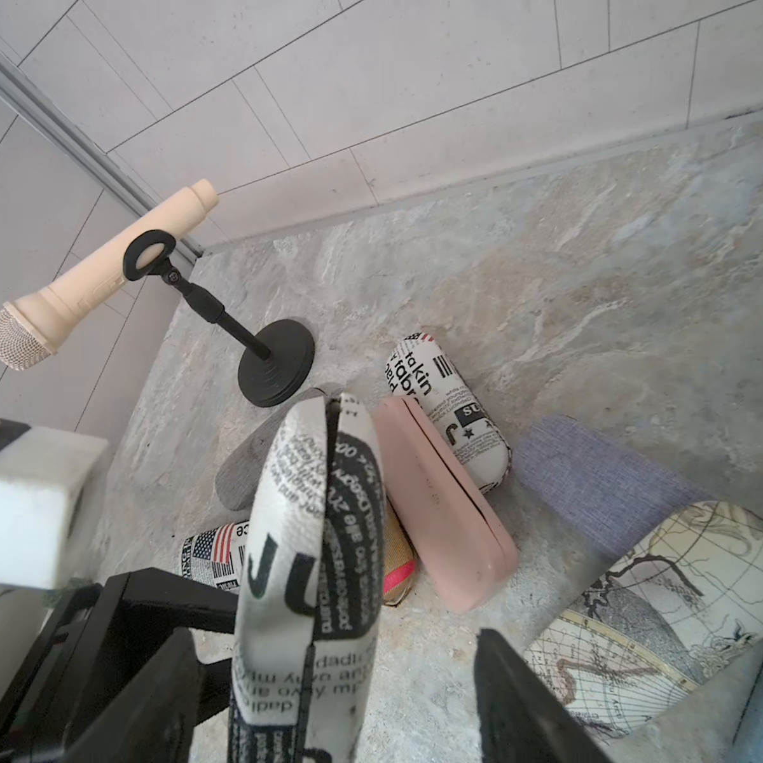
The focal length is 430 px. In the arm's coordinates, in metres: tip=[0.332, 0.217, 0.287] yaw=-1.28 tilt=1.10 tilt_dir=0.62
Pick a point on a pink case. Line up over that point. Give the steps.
Pink case: at (444, 503)
Going straight down, the gripper lands at: (332, 649)
Gap right in the image ≈ -0.035 m (as if seen from straight overhead; perspective puts the point's pixel right of the landing spot)
Gap up in the image ≈ 0.100 m
Image right, in the arm's axes = (cos(yaw), sin(yaw)) = (cos(-1.28), sin(-1.28)) = (0.287, -0.958)
Image up, in the arm's axes = (-sin(yaw), cos(yaw)) = (0.958, 0.287)
Move = gap right × image right + gap up × image up = -0.035 × (0.287, -0.958) + 0.100 × (0.958, 0.287) = (0.086, 0.062) m
Goal = tip + move = (0.332, 0.217) + (0.086, 0.062) = (0.418, 0.279) m
Distance to move = √(0.086² + 0.062²) = 0.106 m
Lined up already (within 0.02 m)? 0.106 ≥ 0.02, so no
